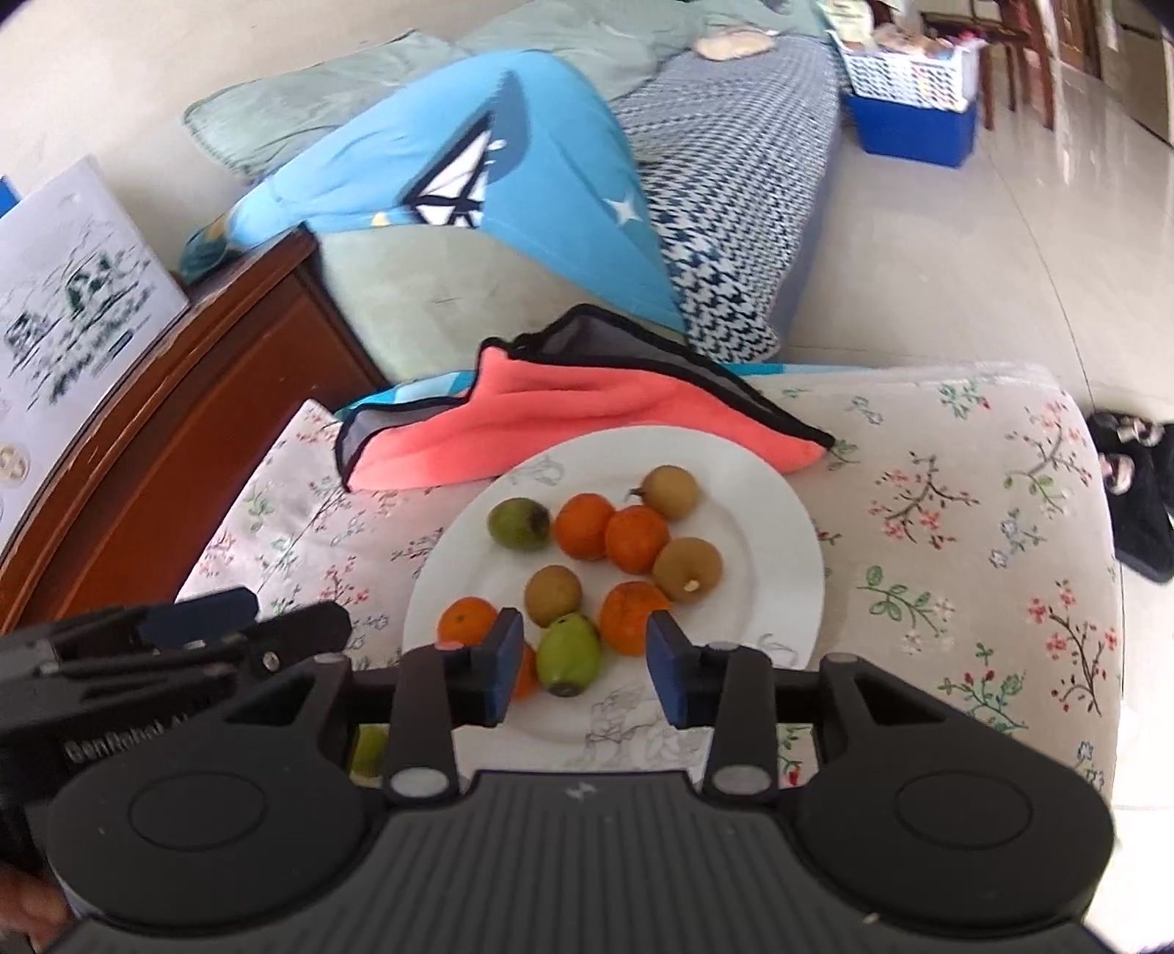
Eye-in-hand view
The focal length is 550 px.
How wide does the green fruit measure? About 3.0 cm
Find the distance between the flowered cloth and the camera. About 21.4 cm
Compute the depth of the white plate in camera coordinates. About 23.7 cm
